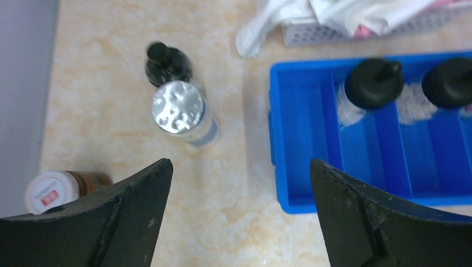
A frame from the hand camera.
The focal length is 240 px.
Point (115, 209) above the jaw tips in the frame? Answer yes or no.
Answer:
No.
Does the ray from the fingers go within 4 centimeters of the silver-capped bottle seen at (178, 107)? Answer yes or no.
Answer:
No.
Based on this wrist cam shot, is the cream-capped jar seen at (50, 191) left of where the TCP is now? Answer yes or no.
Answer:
Yes.
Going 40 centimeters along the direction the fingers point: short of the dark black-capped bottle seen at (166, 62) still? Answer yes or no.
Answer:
No.
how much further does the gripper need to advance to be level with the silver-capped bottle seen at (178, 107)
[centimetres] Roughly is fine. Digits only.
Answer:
10
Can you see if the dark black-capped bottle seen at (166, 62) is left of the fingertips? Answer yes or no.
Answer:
Yes.
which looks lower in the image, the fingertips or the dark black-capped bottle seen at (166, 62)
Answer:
The fingertips.
